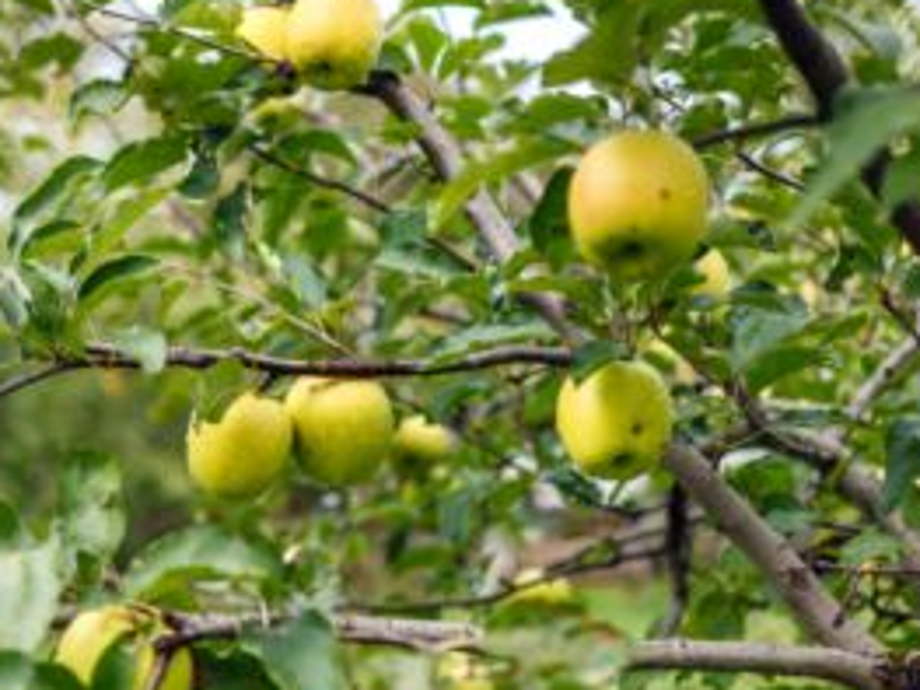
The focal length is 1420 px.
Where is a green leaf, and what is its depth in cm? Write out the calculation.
Pixel: (204, 562)
Edges: (124, 579), (274, 551)
Size in pixels = √((274 - 124)² + (579 - 551)²) = 153 px
Physical size ≈ 8.2 cm
Depth = focal length × physical size / size in pixels = 1420 × 8.2 / 153 = 76.1 cm
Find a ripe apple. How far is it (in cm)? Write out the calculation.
Pixel: (638, 204)
Edges: (613, 271), (666, 134)
Size in pixels = √((666 - 613)² + (271 - 134)²) = 147 px
Physical size ≈ 7.3 cm
Depth = focal length × physical size / size in pixels = 1420 × 7.3 / 147 = 70.5 cm
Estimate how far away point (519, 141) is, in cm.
72.3
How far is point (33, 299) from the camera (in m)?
0.884
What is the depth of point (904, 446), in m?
0.881
